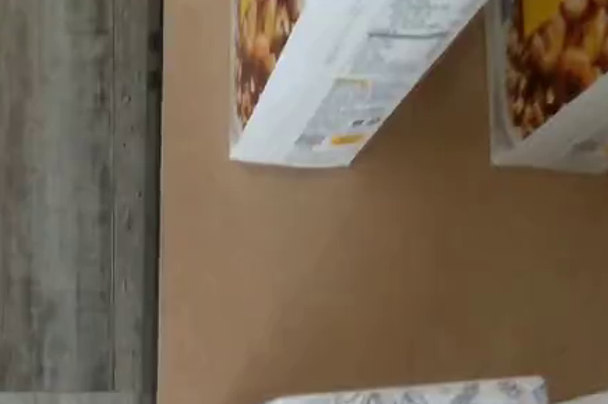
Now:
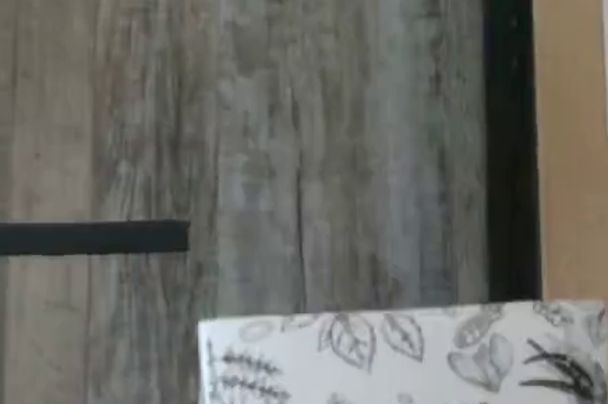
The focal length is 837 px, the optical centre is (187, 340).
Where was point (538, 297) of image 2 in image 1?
[157, 318]
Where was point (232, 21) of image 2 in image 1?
out of view
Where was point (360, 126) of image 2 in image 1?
[18, 141]
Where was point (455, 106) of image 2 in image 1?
[119, 125]
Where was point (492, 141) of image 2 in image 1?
[154, 161]
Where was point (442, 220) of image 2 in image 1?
[102, 241]
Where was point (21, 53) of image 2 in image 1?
out of view
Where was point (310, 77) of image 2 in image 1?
out of view
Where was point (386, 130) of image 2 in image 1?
[46, 146]
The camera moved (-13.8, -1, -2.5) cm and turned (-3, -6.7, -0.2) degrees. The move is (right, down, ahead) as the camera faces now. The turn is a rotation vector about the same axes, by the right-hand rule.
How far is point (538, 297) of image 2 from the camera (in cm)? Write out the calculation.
In image 1: (157, 318)
Lens distortion: small
Corrected for the turn = (157, 318) rotated by (3, 6.7, 0.2) degrees = (255, 274)
Shift in x = 255 - 538 = -283 px
Pixels from centre = 255 - 187 = 68 px
Depth = (focal length × move right - pixels from centre × move ahead) / shift = (837 × (-13.8) - 68 × (-2.5)) / (-283) = (-11550.6 - (-170)) / (-283) = -11380.6 / (-283) = 40.2 cm
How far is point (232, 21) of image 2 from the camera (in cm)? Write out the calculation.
In image 1: out of view, so can't triangulate
Depth ≈ 49.7 cm
